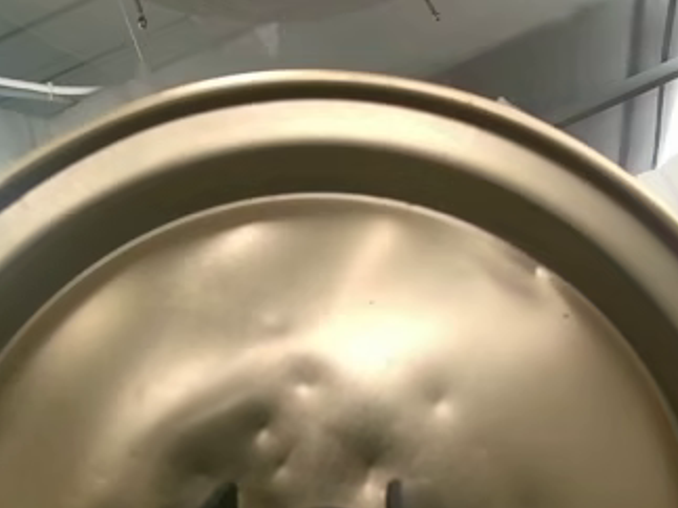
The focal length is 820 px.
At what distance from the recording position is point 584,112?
2119mm

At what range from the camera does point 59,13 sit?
6.142 feet

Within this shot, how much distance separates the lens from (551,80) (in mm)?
2011

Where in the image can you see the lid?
[347, 318]

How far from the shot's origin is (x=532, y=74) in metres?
1.983

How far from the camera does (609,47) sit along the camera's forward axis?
6.490ft

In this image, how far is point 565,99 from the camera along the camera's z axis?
2064 millimetres

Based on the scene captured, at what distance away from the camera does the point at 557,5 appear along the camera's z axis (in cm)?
186.8
